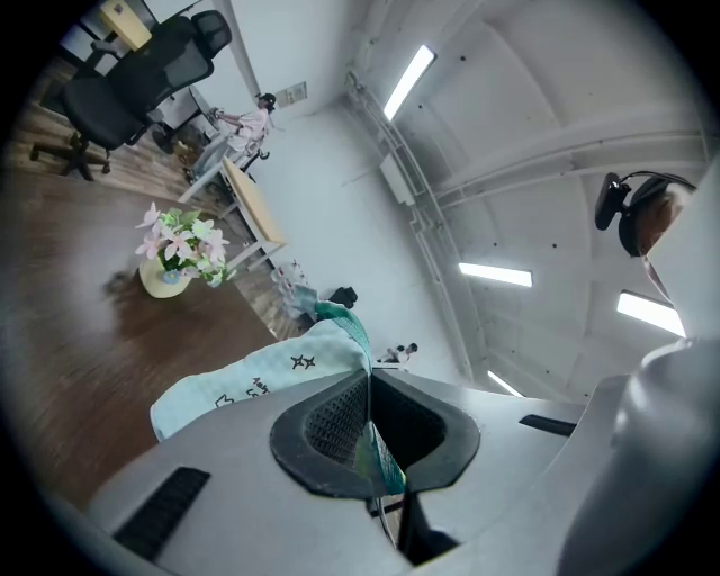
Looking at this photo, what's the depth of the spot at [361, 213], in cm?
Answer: 329.9cm
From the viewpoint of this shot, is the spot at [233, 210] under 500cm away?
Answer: yes
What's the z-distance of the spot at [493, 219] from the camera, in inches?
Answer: 92.1in
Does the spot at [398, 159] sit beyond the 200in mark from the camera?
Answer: no
